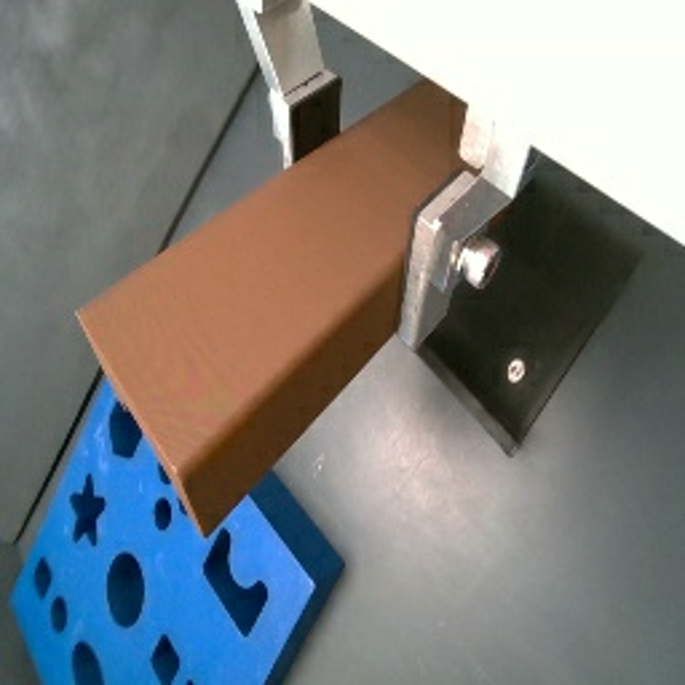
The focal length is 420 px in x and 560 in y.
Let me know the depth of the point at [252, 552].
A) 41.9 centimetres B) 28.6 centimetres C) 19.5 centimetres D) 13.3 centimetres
B) 28.6 centimetres
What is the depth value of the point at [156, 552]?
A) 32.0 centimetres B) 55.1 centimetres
A) 32.0 centimetres
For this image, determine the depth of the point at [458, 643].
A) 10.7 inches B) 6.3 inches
A) 10.7 inches
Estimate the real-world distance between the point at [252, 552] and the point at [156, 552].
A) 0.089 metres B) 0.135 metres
A) 0.089 metres
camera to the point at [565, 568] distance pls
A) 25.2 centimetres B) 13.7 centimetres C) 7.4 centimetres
A) 25.2 centimetres
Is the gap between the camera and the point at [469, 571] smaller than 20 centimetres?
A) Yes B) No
B) No
